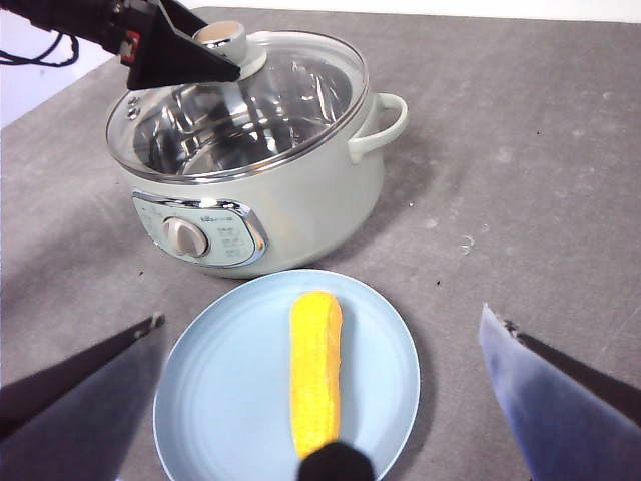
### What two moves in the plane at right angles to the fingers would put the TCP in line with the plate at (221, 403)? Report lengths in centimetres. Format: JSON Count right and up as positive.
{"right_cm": -8.2, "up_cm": -17.2}

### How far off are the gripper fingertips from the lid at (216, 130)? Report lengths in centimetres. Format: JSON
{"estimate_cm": 40.4}

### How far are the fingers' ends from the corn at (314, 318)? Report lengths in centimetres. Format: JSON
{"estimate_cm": 22.1}

